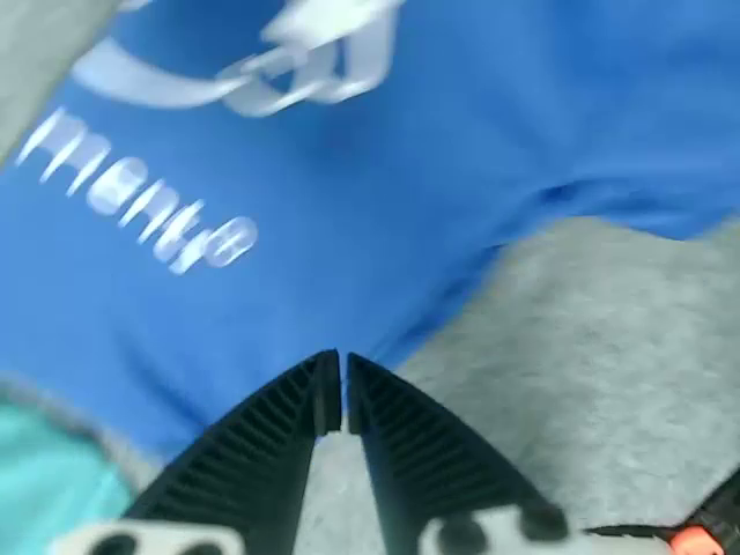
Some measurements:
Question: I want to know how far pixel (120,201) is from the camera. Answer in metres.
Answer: Roughly 0.196 m from the viewpoint.

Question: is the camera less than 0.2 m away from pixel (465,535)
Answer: Yes.

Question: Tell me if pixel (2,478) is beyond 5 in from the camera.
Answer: Yes.

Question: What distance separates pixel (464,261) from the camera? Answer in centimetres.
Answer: About 20.0 cm.

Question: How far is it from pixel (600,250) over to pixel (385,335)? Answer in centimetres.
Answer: I'd say 9.0 cm.

